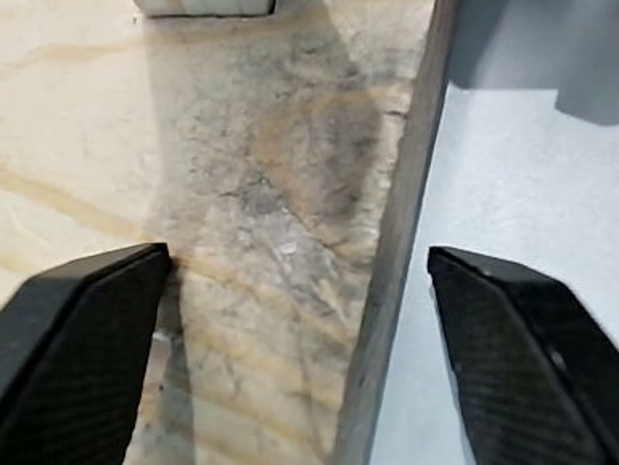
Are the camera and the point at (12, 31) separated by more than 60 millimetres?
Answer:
yes
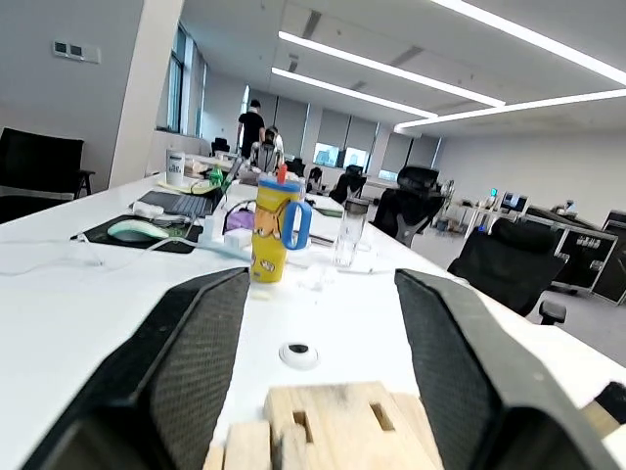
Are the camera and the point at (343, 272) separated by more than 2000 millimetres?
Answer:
no
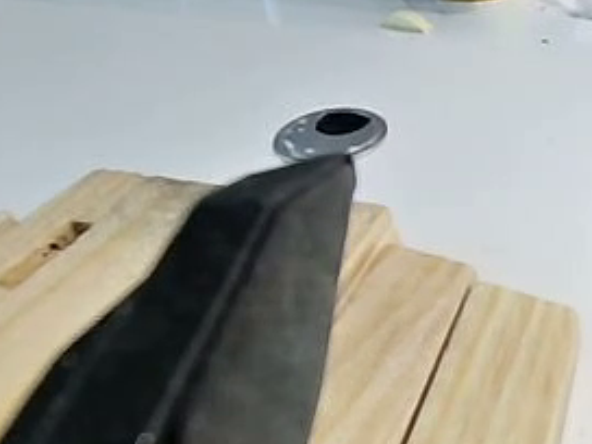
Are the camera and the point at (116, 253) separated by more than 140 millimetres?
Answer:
yes
